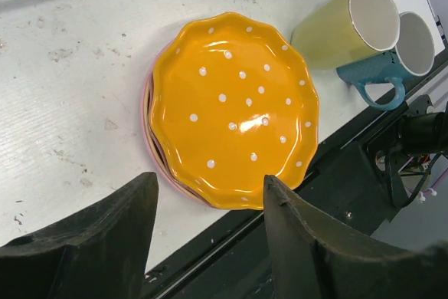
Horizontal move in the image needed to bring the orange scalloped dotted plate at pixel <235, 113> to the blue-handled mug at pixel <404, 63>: right.
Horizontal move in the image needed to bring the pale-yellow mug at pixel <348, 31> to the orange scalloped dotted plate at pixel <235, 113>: left.
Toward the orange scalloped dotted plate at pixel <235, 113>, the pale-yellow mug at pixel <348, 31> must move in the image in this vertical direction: down.
